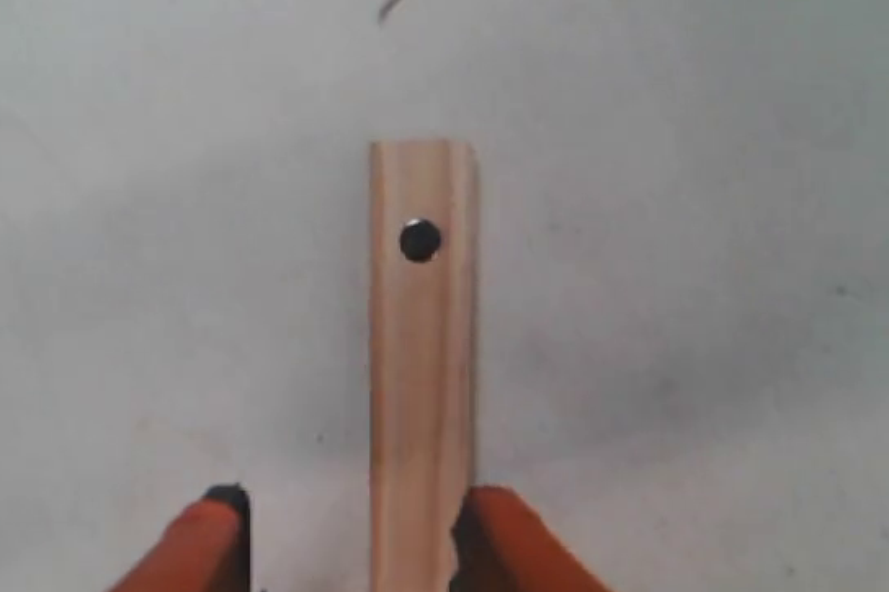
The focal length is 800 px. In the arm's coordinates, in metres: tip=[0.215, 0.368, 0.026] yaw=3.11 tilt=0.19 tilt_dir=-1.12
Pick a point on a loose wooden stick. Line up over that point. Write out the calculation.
Loose wooden stick: at (424, 398)
Going straight down, the gripper lands at: (373, 468)
Gap right in the picture ~ 0.010 m
Gap up in the picture ~ 0.014 m
Picture right, in the arm's axes = (cos(yaw), sin(yaw)) = (cos(3.11), sin(3.11)) = (-1.000, 0.032)
Picture up, in the arm's axes = (-sin(yaw), cos(yaw)) = (-0.032, -1.000)
Move = gap right * picture right + gap up * picture up = 0.010 * (-1.000, 0.032) + 0.014 * (-0.032, -1.000) = (-0.010, -0.014) m
New position = tip + move = (0.215, 0.368) + (-0.010, -0.014) = (0.205, 0.354) m
Distance to move = sqrt((-0.010)**2 + (-0.014)**2) = 0.017 m
Lined up already (within 0.02 m)? 0.017 < 0.02, so yes
